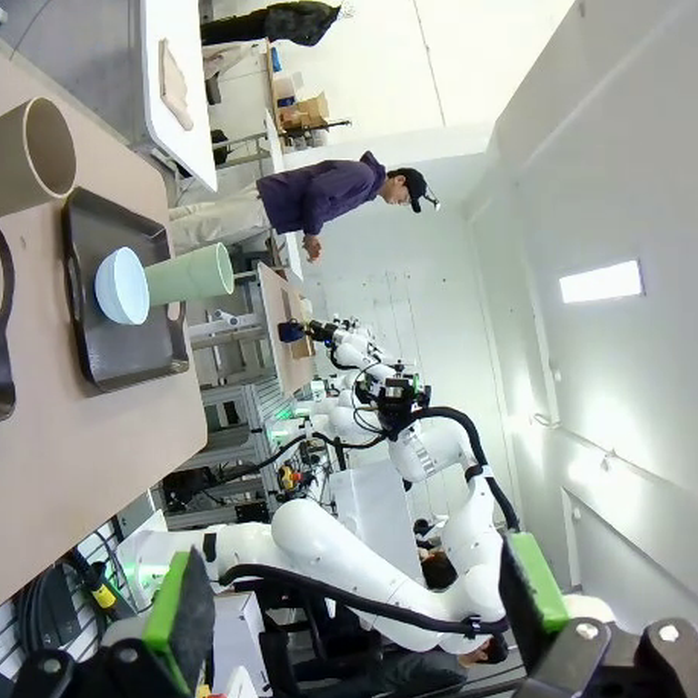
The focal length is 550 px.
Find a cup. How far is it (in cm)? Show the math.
Location: (201, 273)
Endpoints: (185, 255), (193, 299)
Apparent size = √((193 - 185)² + (299 - 255)²) = 45 px
True size ≈ 7.3 cm
Depth = focal length · true size / apparent size = 550 · 7.3 / 45 = 89.2 cm
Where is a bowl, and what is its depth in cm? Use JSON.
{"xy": [121, 279], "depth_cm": 69.2}
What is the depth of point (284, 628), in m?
2.48
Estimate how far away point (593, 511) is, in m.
3.64
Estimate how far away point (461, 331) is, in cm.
573.6
